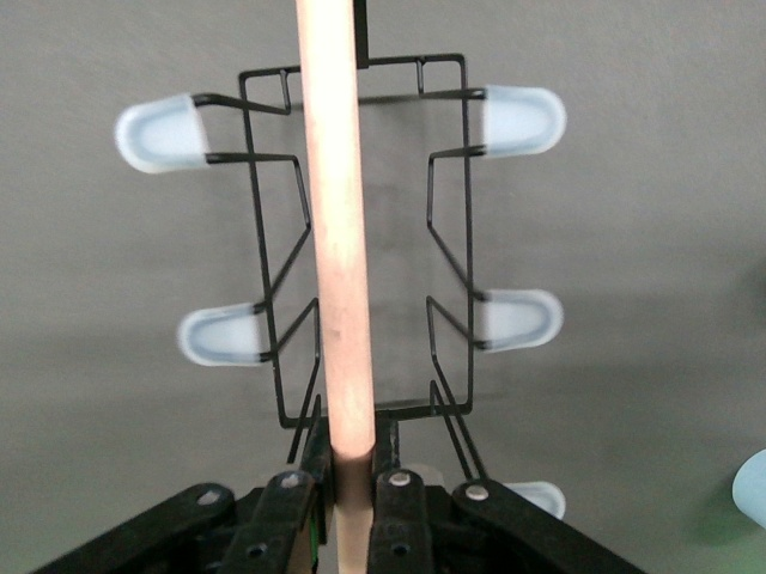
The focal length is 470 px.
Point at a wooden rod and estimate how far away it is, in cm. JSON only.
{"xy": [326, 20], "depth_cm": 11.1}
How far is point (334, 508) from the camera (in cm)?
14.7
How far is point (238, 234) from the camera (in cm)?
33.5
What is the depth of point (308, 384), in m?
0.363
